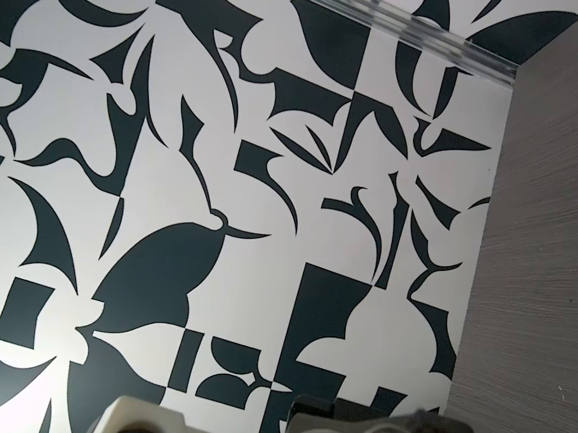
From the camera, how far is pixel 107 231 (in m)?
0.654

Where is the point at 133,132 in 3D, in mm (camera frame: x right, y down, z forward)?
(-270, -133, 692)

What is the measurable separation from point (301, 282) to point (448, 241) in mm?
306

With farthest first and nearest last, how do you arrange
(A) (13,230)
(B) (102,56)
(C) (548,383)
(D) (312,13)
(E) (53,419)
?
(D) (312,13) > (B) (102,56) > (A) (13,230) > (E) (53,419) > (C) (548,383)

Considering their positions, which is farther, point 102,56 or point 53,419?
point 102,56

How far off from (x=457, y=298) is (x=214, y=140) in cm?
54.5

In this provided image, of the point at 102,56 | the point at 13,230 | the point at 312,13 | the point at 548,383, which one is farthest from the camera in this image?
the point at 312,13

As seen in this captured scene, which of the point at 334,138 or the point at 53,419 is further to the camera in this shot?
the point at 334,138

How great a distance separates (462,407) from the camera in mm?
569

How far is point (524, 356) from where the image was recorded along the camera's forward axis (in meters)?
0.485

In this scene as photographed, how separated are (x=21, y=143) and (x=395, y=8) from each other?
71.3cm

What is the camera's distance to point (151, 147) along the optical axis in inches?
27.24

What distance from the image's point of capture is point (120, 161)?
2.230 feet

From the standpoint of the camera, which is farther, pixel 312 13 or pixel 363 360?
pixel 312 13

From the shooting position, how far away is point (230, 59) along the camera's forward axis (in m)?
0.744

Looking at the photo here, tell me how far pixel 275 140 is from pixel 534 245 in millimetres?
462

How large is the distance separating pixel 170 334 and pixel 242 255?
0.575ft

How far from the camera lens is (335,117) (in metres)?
0.753

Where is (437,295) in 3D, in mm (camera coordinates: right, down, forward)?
(290, 147, 717)

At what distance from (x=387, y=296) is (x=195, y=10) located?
61.6 centimetres

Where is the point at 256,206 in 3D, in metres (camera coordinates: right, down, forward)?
(-0.059, -0.012, 0.698)

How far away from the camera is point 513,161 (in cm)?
66.2

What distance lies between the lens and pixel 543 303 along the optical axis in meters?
0.488
